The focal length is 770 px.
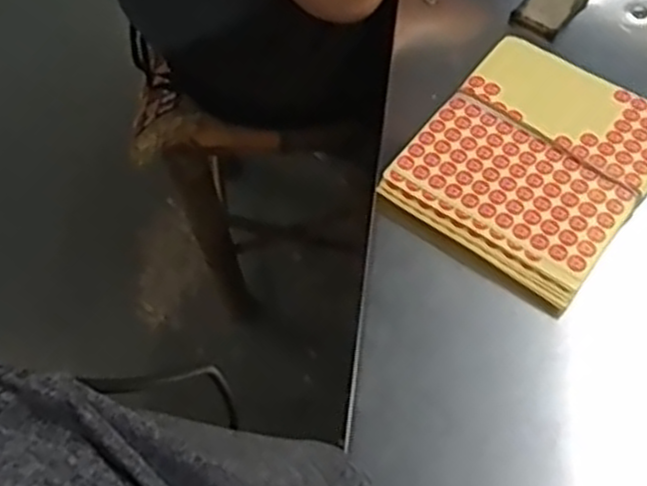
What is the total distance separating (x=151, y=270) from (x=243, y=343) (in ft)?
0.808

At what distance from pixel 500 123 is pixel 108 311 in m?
0.978

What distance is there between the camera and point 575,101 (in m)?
0.592

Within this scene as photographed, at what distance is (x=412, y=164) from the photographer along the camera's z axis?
569 millimetres

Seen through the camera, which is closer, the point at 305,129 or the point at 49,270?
the point at 305,129

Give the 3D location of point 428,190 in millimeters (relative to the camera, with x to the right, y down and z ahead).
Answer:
(77, -38, 558)

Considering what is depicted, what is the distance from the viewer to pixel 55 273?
1.845m

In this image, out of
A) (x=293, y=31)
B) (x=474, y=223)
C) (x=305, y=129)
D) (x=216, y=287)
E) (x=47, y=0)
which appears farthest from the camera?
(x=47, y=0)

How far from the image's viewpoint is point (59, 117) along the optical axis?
1.805 meters

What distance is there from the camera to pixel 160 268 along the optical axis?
1.448m

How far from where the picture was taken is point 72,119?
5.967 feet

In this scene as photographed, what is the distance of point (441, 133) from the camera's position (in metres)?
0.581

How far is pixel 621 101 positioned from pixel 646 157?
0.055m

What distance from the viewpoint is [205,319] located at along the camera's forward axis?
1339mm

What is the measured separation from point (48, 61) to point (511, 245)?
149.8cm

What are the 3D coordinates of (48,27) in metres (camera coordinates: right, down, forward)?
(-0.630, -0.493, 1.746)

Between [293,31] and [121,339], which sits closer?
[293,31]

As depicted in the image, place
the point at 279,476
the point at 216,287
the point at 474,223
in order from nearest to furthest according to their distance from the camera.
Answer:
the point at 279,476
the point at 474,223
the point at 216,287

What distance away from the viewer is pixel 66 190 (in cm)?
186.9

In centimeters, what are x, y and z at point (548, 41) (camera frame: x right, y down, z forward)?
(19.5, -17.4, 65.9)

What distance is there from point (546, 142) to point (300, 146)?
45.4cm

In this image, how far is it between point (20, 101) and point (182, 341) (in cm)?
79.4

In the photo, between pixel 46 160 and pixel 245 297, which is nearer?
pixel 245 297
